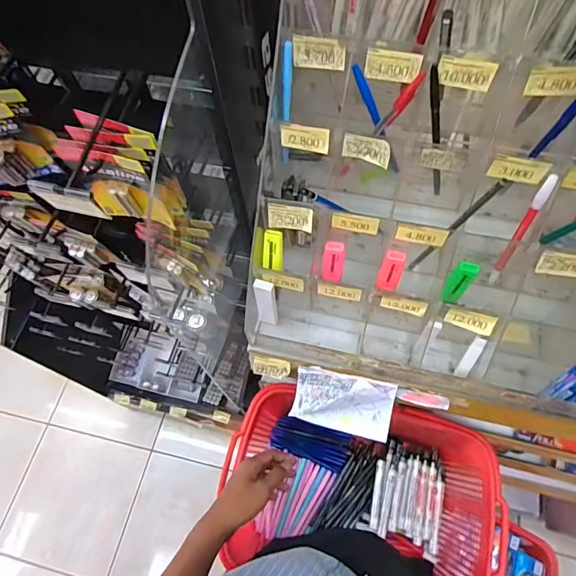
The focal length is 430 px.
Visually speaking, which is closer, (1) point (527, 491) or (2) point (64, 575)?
(1) point (527, 491)

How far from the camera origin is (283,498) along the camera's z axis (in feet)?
2.684

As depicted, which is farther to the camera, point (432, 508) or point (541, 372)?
point (432, 508)

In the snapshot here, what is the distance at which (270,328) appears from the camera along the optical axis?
616mm

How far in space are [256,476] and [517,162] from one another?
486mm

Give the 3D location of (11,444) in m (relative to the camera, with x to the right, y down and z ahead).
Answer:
(-1.071, 0.607, 1.660)

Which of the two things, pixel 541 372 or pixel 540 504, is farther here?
pixel 540 504

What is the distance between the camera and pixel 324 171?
1.679 feet

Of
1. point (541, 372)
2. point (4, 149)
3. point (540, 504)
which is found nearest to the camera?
point (4, 149)

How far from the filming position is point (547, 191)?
0.420 metres

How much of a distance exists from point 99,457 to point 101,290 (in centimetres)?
117.0

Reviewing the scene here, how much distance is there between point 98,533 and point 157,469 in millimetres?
305

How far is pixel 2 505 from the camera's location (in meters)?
1.566

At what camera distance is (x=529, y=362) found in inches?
21.90

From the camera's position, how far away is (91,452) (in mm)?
1634

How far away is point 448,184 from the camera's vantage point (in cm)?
51.8

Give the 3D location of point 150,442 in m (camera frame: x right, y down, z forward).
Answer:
(-0.521, 0.585, 1.621)

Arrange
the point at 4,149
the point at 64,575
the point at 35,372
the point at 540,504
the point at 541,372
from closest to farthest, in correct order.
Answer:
the point at 4,149
the point at 541,372
the point at 540,504
the point at 64,575
the point at 35,372

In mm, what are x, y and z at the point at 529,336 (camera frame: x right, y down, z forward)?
(308, 62, 546)

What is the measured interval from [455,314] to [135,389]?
1186mm

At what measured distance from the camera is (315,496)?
2.675ft

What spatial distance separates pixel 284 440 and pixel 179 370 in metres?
0.645

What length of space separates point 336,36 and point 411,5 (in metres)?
0.078
